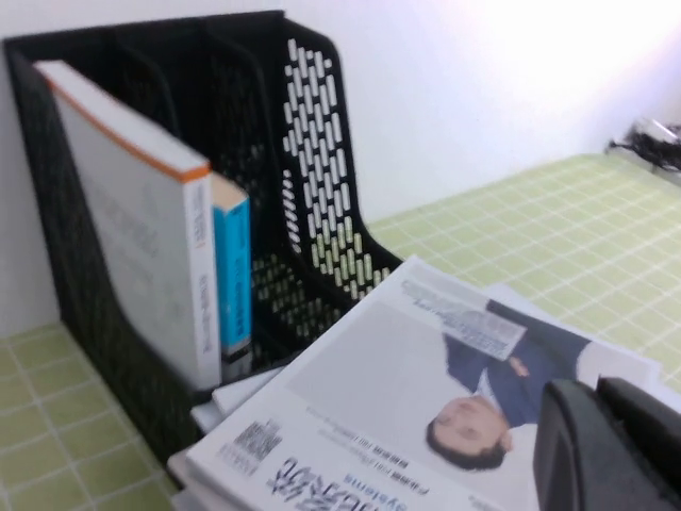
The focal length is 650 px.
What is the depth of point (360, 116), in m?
0.776
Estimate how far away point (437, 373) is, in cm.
46.1
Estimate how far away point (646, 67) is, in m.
1.139
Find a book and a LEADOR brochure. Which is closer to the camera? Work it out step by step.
Book: at (145, 183), depth ≈ 36.8 cm
LEADOR brochure: at (408, 410), depth ≈ 42.8 cm
Depths: 36.8 < 42.8
Closer to the camera: book
